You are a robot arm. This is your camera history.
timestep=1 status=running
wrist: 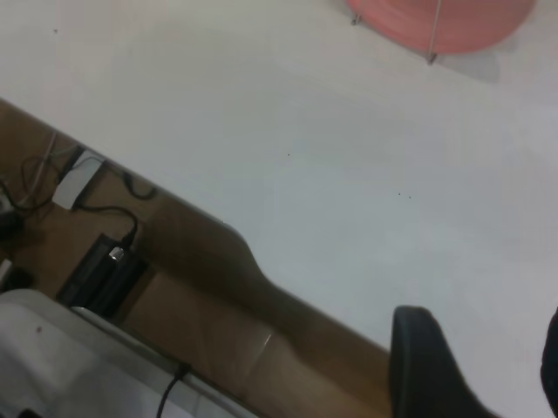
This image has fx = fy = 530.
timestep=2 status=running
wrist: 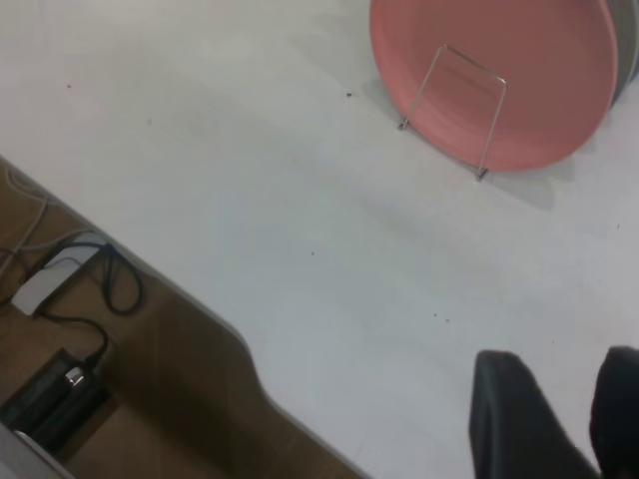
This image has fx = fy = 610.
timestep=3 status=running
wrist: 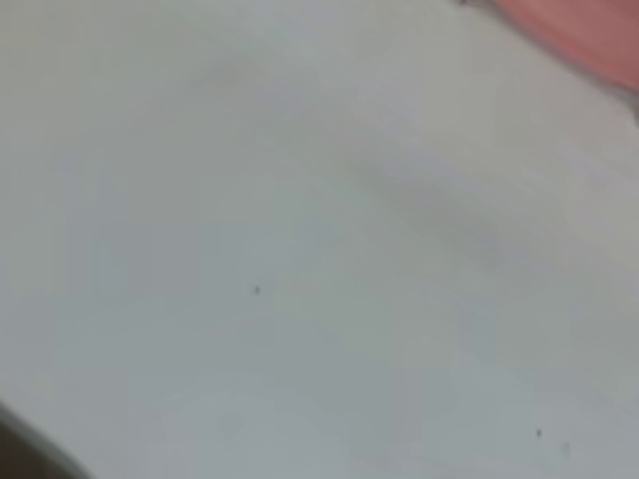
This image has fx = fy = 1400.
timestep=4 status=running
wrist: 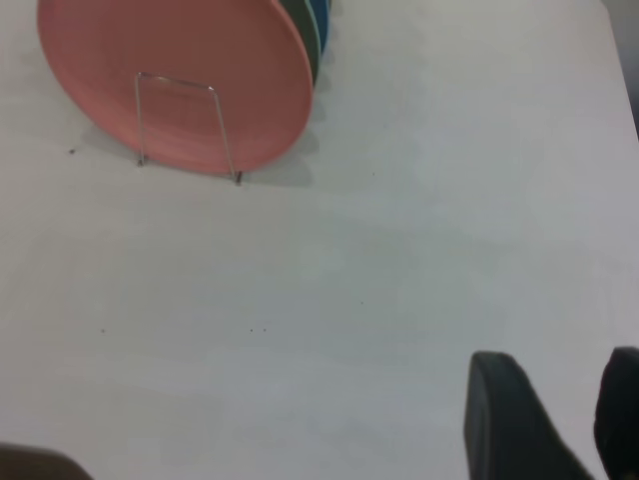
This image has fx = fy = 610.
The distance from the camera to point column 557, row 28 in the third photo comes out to 537mm.
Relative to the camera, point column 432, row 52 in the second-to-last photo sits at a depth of 533mm.
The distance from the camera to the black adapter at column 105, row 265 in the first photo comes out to 1278mm.
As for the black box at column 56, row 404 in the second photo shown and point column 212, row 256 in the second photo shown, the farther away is the black box at column 56, row 404 in the second photo shown.
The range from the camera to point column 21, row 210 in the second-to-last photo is 482mm.
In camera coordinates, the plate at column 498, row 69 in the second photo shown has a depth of 482mm.
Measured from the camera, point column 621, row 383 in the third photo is 471mm away.
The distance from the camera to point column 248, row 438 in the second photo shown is 1213mm.
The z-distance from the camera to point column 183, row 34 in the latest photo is 453mm.
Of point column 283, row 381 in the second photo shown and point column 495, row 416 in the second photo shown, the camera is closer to point column 495, row 416 in the second photo shown.
